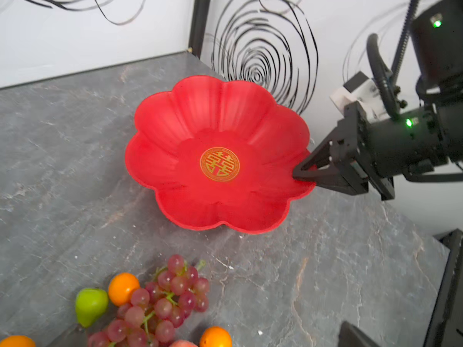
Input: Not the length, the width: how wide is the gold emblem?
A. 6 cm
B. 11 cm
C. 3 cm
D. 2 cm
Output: A
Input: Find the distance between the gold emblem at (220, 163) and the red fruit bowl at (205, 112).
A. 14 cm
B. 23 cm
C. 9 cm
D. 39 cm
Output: C
